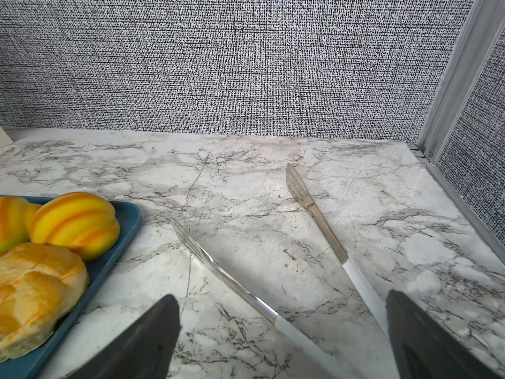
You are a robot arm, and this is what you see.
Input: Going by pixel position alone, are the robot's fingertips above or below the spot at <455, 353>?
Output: above
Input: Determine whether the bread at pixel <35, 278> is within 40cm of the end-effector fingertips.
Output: yes
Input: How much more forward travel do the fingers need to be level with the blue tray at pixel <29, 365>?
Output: 2.2cm
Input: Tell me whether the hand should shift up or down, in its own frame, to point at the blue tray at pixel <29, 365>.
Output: down
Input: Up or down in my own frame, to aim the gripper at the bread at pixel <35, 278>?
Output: down
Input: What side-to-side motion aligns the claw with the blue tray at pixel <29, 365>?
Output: left: 18.6cm
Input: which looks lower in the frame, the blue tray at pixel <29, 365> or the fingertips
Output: the blue tray at pixel <29, 365>
